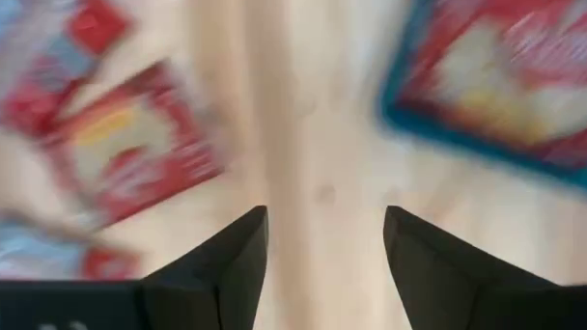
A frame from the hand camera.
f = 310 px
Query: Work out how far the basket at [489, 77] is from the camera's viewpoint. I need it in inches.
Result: 9in
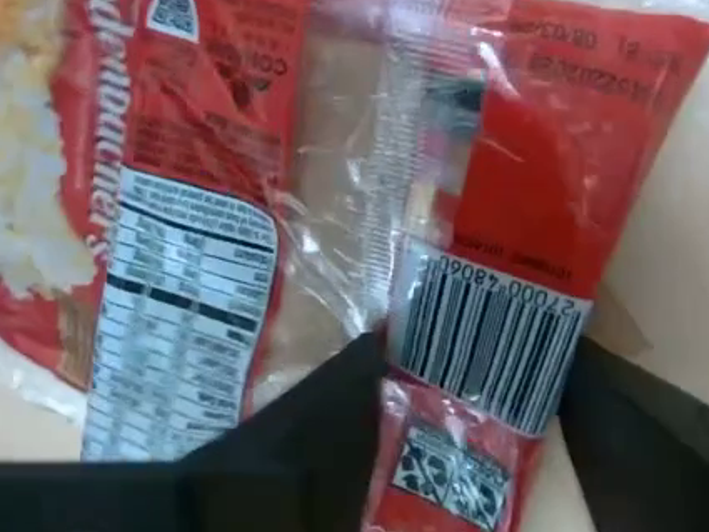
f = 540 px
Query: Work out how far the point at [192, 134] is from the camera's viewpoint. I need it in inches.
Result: 4in
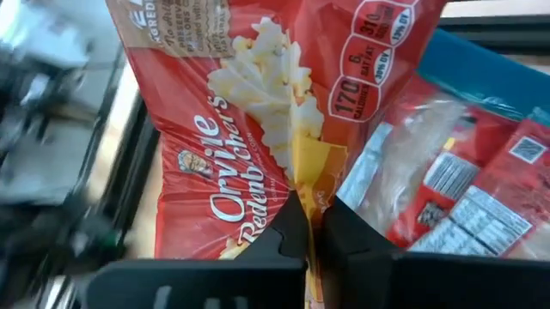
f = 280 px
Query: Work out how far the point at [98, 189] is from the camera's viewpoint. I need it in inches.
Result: 17in
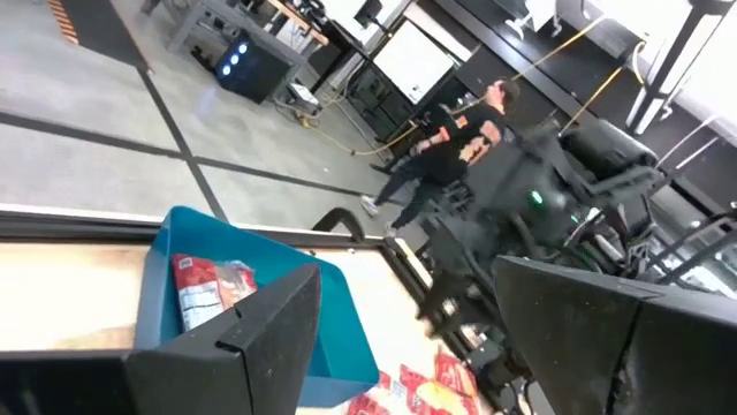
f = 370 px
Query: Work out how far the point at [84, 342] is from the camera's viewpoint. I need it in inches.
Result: 13in
